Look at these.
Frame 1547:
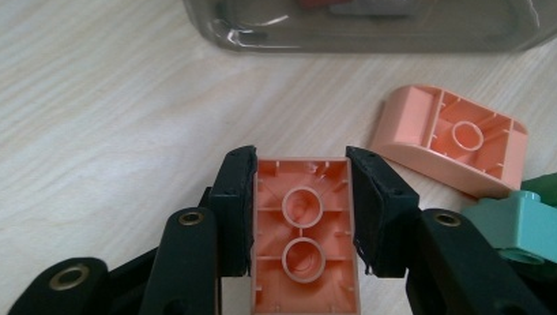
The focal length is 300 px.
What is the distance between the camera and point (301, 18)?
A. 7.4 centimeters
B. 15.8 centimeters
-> B
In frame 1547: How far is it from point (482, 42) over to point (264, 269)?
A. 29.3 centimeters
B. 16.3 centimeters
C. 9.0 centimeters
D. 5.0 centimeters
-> B
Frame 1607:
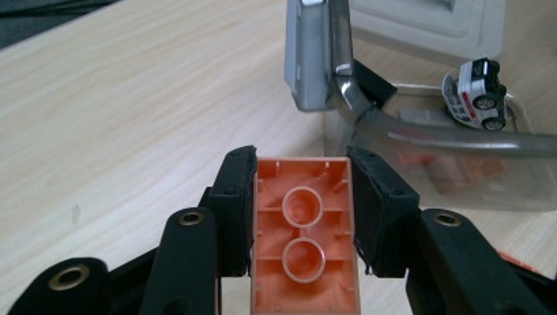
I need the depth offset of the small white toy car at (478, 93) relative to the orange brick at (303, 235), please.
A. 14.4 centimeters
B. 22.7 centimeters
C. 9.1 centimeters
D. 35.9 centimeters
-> A
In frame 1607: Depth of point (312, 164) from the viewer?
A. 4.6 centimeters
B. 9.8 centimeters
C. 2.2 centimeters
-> B
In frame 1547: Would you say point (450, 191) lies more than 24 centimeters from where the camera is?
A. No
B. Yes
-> A
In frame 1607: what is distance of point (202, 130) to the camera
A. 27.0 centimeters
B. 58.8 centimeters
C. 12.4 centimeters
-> A
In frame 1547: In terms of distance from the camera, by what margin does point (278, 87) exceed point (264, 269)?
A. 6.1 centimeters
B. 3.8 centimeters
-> A
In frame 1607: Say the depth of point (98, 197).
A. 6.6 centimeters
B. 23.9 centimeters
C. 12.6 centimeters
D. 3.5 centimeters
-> B
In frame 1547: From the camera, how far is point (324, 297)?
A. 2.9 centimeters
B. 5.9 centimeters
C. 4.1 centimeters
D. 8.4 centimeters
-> D
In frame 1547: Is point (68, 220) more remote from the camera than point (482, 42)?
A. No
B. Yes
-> A
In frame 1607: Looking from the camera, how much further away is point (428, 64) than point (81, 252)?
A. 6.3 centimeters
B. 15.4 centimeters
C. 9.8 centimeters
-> C
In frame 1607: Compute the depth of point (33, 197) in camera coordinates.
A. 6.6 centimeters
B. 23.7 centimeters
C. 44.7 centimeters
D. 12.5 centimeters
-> B
